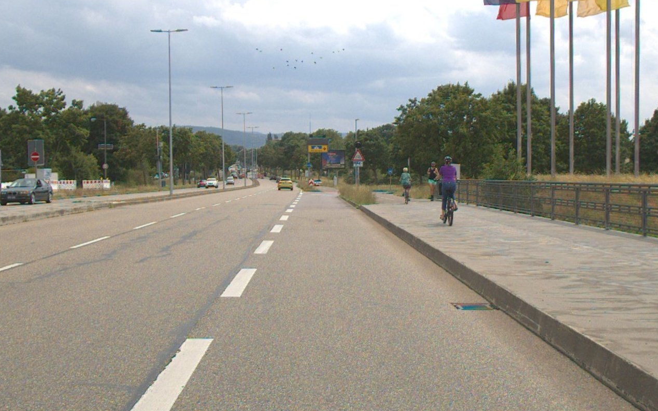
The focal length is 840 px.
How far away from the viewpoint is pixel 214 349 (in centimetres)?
754

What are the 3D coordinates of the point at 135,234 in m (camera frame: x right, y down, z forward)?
(-4.60, 0.66, 19.95)

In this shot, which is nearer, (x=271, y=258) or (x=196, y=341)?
(x=196, y=341)

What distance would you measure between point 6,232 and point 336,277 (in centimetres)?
1038

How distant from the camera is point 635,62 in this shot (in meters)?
57.3

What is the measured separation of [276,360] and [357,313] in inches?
103

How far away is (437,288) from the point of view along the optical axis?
11.6 meters

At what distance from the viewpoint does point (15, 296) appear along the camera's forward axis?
10.3 m

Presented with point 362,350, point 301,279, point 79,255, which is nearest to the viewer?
point 362,350

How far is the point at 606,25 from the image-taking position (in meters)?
54.9

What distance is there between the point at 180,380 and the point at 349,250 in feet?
35.3

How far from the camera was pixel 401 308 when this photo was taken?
9.99 meters

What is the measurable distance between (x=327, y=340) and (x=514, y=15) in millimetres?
57985

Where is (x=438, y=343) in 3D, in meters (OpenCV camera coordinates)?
(1.01, 1.22, 7.79)

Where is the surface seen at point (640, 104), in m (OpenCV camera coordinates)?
(21.19, -6.55, 56.70)

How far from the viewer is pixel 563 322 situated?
7818 mm

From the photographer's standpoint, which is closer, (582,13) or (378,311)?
(378,311)

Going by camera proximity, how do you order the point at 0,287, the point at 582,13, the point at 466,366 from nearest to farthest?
the point at 466,366
the point at 0,287
the point at 582,13

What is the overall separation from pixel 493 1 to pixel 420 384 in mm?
56070

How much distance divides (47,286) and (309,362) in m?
5.51

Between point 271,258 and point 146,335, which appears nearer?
point 146,335

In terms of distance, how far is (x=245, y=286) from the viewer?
11677mm

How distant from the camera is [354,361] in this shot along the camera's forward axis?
23.4ft
